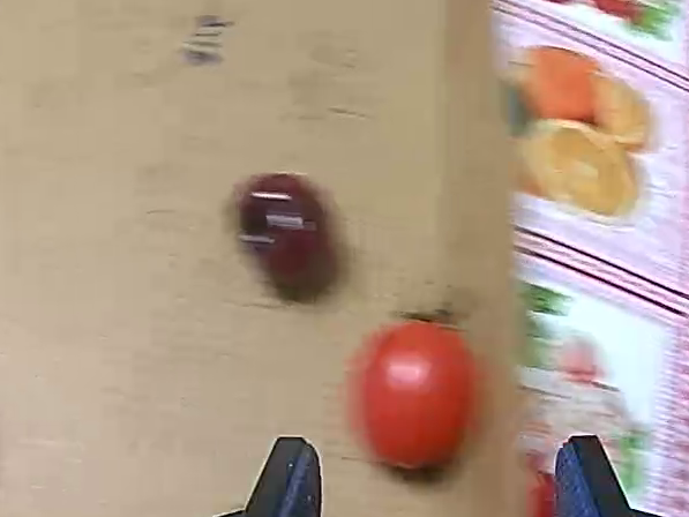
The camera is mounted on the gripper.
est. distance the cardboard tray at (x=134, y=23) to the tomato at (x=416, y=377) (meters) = 0.168
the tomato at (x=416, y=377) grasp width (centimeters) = 2.8
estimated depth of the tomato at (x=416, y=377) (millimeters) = 162
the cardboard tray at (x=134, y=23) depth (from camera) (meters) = 0.229
